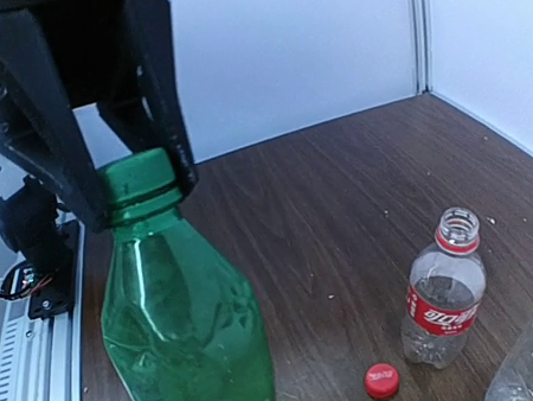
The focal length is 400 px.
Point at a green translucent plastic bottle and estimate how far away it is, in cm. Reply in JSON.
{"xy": [182, 323], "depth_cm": 12.7}
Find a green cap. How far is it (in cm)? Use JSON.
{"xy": [133, 178], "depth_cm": 11.9}
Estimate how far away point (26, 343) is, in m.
0.463
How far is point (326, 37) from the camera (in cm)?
65.1
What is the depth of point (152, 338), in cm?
12.5
